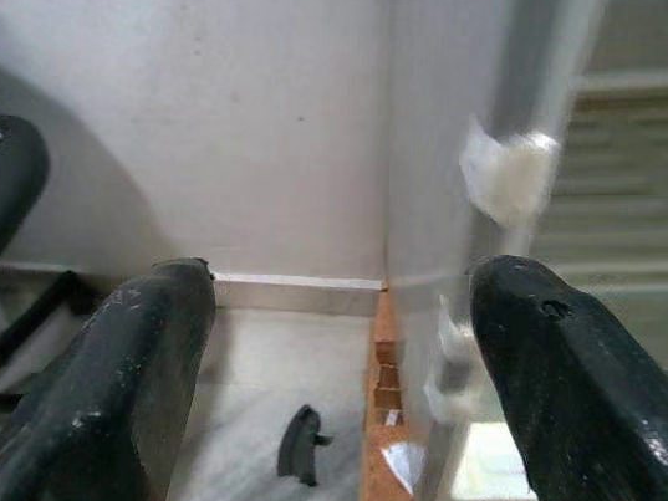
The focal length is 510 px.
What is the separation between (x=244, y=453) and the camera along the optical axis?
31.56 inches

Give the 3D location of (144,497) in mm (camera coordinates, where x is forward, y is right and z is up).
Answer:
(65, -25, -33)

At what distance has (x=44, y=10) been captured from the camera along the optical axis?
65.5 centimetres

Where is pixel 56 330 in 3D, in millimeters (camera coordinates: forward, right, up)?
(967, -545, -157)

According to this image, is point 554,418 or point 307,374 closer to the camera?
point 554,418

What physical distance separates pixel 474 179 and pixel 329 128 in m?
0.52

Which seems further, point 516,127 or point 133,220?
point 133,220

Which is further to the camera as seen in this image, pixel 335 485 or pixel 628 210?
pixel 335 485

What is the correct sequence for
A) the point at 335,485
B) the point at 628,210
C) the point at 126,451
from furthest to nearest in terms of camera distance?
1. the point at 335,485
2. the point at 628,210
3. the point at 126,451

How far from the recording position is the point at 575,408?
66 millimetres

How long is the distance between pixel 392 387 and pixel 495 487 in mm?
298

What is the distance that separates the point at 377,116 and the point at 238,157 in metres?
0.23

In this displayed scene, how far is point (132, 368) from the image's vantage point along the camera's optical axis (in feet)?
0.20

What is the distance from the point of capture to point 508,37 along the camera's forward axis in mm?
186

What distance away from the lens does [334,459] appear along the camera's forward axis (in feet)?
2.60

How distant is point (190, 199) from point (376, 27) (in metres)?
0.41

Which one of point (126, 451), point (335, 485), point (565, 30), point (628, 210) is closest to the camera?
point (126, 451)

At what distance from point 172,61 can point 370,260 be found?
448 millimetres

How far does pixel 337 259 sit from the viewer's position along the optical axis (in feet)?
2.96

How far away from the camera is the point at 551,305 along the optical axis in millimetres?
75

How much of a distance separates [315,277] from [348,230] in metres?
0.13

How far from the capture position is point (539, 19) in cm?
18.1

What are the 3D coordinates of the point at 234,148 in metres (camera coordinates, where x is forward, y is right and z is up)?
(0.776, -0.154, 0.157)
